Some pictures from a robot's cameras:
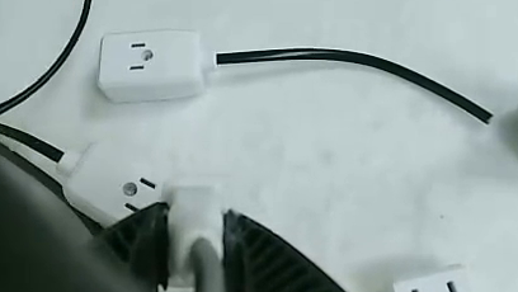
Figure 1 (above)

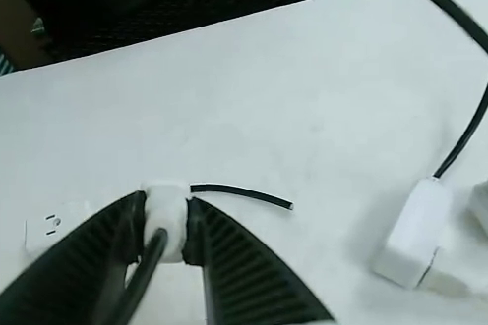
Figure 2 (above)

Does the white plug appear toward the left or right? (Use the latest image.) right
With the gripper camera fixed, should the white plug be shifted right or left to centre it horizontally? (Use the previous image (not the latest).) right
